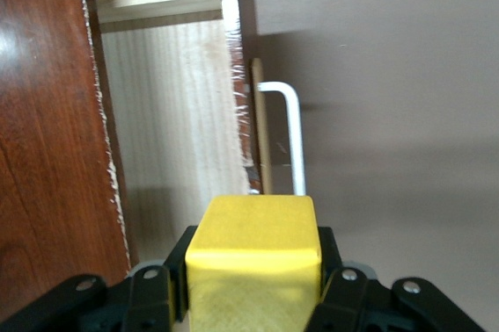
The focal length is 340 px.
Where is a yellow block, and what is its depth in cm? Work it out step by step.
Location: (253, 249)
Edge pixels: (186, 263), (321, 263)
Size in the image = 321 - 186 = 135 px
Actual size ~ 5.1 cm
Depth = focal length * actual size / size in the image = 340 * 5.1 / 135 = 12.8 cm
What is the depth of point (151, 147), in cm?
33.2
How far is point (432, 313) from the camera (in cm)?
9.5
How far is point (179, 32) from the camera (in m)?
0.309
